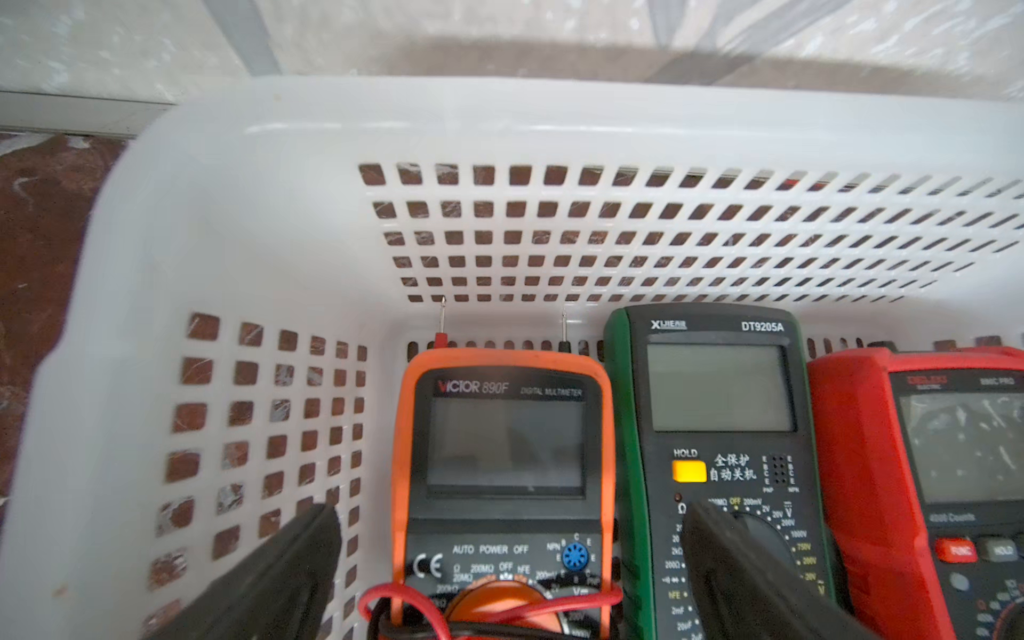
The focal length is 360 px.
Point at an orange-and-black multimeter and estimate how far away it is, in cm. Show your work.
Position in the image: (503, 463)
Edges: (392, 484), (614, 484)
Size in pixels = 614 - 392 = 222 px
Real size ~ 7.7 cm
Distance from the camera = focal length * real size / size in pixels = 360 * 7.7 / 222 = 12.5 cm
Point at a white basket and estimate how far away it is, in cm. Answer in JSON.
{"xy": [243, 228], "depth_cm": 9.3}
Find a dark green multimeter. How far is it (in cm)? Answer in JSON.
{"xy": [705, 365], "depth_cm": 15.7}
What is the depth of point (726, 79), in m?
0.194
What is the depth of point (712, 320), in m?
0.160
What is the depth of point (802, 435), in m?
0.151
